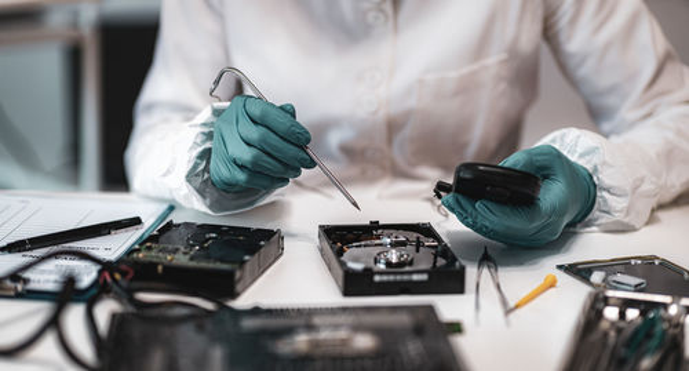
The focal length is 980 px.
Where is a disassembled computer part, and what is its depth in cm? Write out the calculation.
Position in the image: (206, 257)
Endpoints: (120, 262), (281, 253)
Size in pixels = √((281 − 120)² + (262 − 253)²) = 161 px
Real size ≈ 13.1 cm
Distance = focal length × real size / size in pixels = 980 × 13.1 / 161 = 79.7 cm
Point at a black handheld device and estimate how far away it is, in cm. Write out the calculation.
Position in the image: (492, 184)
Endpoints: (438, 181), (539, 188)
Size in pixels = √((539 − 438)² + (188 − 181)²) = 101 px
Real size ≈ 8.6 cm
Distance = focal length × real size / size in pixels = 980 × 8.6 / 101 = 83.4 cm
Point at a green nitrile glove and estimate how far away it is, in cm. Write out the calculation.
Position in the image: (539, 215)
Endpoints: (463, 224), (591, 179)
Size in pixels = √((591 − 463)² + (224 − 179)²) = 136 px
Real size ≈ 12.5 cm
Distance = focal length × real size / size in pixels = 980 × 12.5 / 136 = 90.1 cm
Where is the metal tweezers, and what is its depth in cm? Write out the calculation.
Position in the image: (494, 276)
Endpoints: (484, 247), (506, 319)
Size in pixels = √((506 − 484)² + (319 − 247)²) = 75 px
Real size ≈ 6.6 cm
Distance = focal length × real size / size in pixels = 980 × 6.6 / 75 = 86.2 cm
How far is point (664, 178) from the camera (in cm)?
104.8
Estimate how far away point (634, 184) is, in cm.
99.4
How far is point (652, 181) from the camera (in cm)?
101.5
